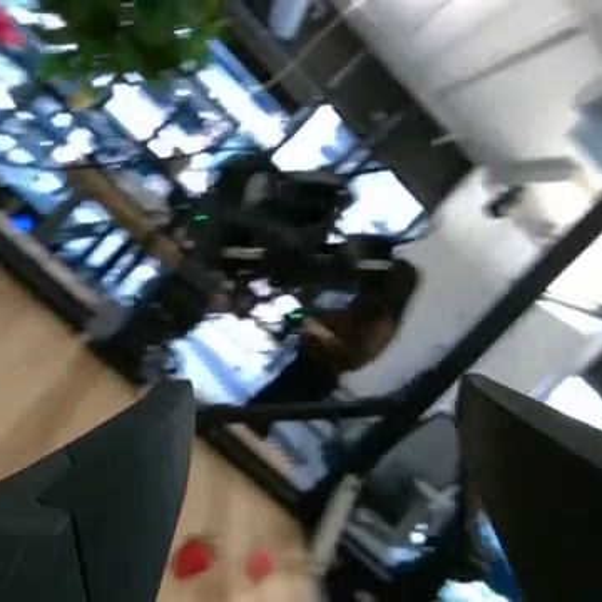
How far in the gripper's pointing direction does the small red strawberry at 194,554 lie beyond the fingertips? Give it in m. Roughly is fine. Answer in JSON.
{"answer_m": 0.29}
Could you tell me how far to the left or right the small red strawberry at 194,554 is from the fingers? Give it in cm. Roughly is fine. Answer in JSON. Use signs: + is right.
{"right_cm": -8}
